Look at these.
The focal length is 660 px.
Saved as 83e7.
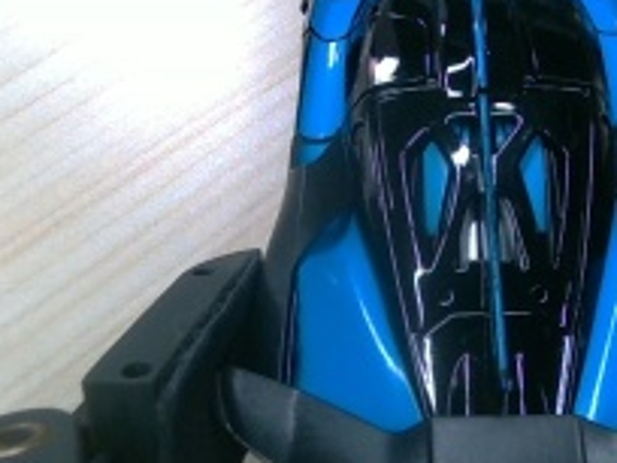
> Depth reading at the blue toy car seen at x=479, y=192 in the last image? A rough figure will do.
9 centimeters
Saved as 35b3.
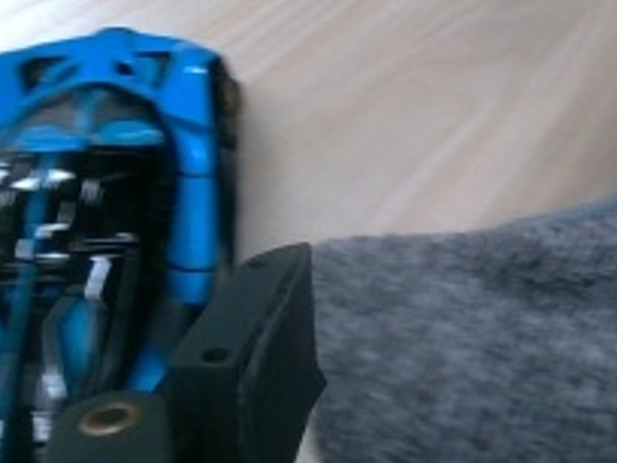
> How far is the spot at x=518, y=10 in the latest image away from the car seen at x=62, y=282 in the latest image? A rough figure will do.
17 centimeters
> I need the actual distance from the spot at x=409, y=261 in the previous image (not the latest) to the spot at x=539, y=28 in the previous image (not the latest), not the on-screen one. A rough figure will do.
4 centimeters
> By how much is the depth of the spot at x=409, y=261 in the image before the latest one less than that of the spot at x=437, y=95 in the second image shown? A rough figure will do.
11 centimeters
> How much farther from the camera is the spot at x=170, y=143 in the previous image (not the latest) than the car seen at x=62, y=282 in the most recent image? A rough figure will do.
2 centimeters
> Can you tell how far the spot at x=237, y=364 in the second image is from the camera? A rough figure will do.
7 centimeters
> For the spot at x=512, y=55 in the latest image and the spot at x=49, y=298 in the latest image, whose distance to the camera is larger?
the spot at x=512, y=55 in the latest image
